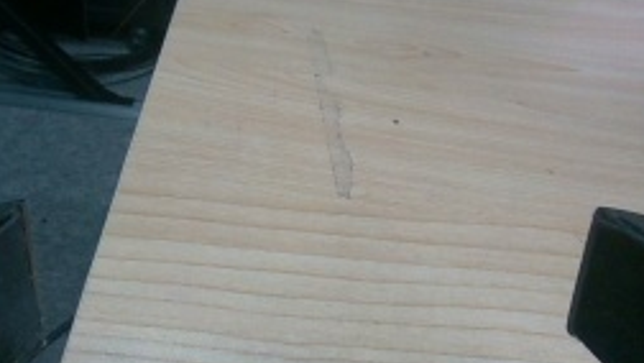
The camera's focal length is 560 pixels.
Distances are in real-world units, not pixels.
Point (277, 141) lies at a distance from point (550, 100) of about 16.0 cm.
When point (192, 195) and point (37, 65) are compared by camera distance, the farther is point (37, 65).
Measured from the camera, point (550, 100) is 30.7 cm away.
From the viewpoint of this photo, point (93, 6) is 155.6 cm away.
